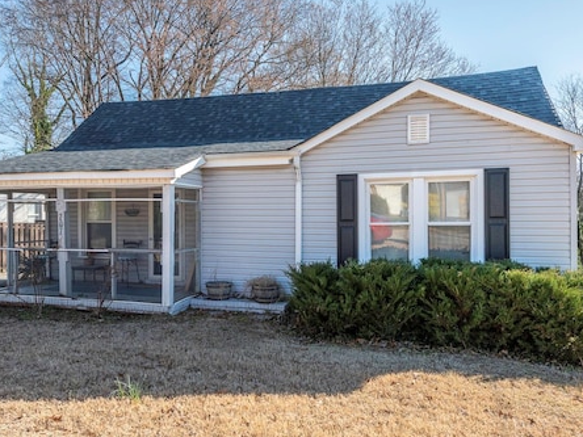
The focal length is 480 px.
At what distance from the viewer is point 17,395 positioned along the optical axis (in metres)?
4.50

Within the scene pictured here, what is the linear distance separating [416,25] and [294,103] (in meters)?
15.1

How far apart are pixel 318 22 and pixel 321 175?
670 inches

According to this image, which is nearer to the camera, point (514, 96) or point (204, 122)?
point (514, 96)

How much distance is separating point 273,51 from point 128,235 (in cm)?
1421

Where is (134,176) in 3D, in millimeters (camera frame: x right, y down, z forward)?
(-2656, -709, 8078)

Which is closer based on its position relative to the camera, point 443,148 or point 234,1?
point 443,148

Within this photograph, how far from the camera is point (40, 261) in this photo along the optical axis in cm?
1017

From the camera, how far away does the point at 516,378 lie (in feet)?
17.0

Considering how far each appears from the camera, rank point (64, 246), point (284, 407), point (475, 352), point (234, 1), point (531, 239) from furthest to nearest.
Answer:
1. point (234, 1)
2. point (64, 246)
3. point (531, 239)
4. point (475, 352)
5. point (284, 407)

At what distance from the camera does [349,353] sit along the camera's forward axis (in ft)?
19.9

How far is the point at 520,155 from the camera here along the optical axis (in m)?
7.49

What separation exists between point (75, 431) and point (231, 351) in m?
2.54

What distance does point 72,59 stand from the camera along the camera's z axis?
2250 cm

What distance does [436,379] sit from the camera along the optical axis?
200 inches

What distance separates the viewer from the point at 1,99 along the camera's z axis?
85.7 ft

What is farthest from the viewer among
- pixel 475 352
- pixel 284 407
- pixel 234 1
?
pixel 234 1

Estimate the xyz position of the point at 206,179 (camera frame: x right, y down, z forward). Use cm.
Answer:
(-166, -77, 936)

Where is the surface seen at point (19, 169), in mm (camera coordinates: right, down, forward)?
(-5014, -891, 8778)

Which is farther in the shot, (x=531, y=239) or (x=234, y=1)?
(x=234, y=1)

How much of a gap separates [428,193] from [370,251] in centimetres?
136

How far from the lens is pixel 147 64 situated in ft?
72.8

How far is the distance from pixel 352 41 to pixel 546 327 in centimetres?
2029
